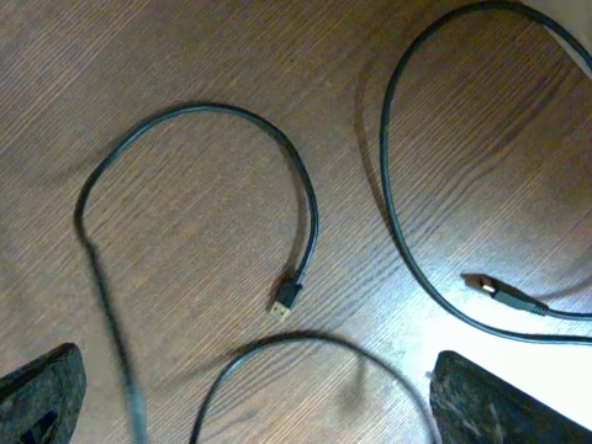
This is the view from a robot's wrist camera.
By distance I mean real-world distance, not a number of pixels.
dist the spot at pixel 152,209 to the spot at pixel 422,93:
22.6 cm.
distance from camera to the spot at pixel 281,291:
30.7 cm.
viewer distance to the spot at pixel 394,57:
31.6 cm.
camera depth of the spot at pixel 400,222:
32.1 cm.
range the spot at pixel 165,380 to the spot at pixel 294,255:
13.7 cm.
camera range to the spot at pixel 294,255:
31.0 cm.
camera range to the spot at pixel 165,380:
29.9 cm.
